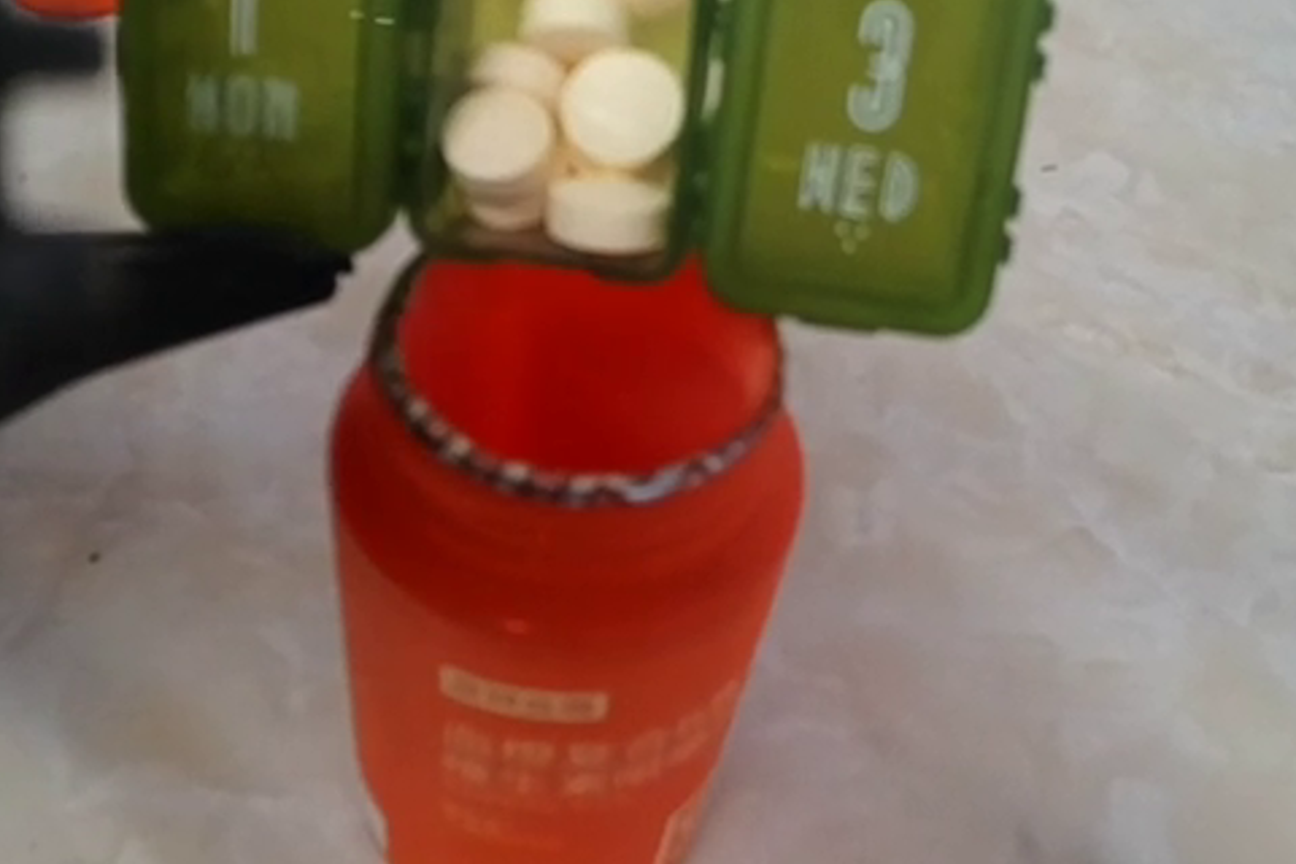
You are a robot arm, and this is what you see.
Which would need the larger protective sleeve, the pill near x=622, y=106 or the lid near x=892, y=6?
the lid
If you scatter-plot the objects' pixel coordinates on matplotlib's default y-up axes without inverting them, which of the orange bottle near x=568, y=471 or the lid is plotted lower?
the lid
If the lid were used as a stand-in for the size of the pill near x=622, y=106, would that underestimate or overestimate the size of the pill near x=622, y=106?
overestimate
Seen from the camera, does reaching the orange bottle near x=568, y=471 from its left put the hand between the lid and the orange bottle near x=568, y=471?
no
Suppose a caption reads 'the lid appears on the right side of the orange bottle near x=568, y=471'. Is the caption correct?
yes
